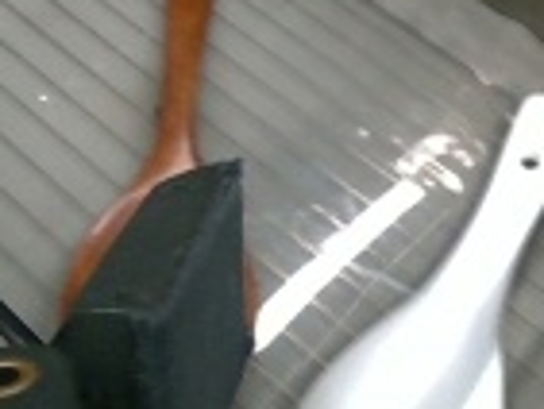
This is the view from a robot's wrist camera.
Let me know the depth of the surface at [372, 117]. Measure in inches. ~9 in
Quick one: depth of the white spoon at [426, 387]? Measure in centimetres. ~17 cm
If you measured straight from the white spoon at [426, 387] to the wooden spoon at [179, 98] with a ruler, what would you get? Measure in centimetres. ~10 cm
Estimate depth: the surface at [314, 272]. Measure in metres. ~0.21 m
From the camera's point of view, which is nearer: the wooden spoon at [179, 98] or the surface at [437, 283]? The surface at [437, 283]
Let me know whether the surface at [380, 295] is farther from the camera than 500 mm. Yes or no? No
